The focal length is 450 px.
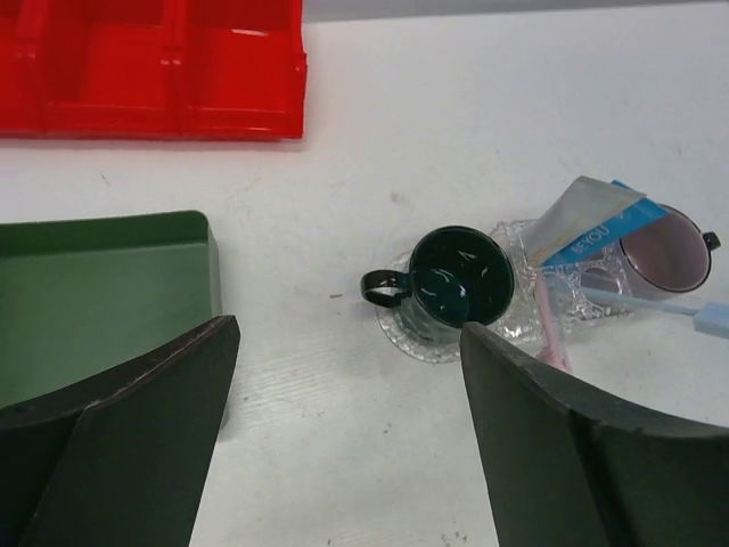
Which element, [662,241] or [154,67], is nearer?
[662,241]

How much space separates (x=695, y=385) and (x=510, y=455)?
0.472m

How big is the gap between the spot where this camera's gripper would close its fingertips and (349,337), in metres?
0.272

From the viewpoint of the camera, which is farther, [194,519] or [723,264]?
[723,264]

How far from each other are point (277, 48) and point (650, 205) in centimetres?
42.7

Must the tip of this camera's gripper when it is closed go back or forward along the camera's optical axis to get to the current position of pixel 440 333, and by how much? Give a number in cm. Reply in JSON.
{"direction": "forward", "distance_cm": 21.8}

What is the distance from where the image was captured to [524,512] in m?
0.091

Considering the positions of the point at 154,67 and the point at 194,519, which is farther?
the point at 154,67

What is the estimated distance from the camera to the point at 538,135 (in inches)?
21.23

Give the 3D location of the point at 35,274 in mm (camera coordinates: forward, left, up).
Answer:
(394, 290, 4)

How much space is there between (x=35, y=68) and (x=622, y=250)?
0.539 meters

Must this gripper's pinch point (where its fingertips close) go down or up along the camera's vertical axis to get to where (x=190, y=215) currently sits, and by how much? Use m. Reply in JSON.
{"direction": "up", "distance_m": 0.071}

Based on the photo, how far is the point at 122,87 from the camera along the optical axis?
471mm

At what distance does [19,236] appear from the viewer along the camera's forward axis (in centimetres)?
37.1

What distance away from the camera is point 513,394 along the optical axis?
0.322 feet

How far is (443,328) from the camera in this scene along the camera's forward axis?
0.352 metres

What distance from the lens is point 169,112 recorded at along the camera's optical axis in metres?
0.423

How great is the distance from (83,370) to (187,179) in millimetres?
203

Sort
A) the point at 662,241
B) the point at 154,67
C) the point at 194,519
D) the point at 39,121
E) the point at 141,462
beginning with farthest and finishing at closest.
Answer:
the point at 154,67, the point at 662,241, the point at 39,121, the point at 194,519, the point at 141,462

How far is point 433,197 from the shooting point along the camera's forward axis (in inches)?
19.13

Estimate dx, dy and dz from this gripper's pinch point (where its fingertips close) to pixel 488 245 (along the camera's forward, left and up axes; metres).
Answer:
(0.228, -0.111, 0.045)

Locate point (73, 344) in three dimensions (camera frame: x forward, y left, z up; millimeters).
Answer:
(379, 247, -57)

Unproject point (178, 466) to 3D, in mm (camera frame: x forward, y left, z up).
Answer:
(106, 44, -45)

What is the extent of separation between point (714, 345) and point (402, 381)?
0.344 metres

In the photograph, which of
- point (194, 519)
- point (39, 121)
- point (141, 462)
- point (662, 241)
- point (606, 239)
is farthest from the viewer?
point (662, 241)

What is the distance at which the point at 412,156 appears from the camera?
0.501m

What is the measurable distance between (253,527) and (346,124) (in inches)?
15.98
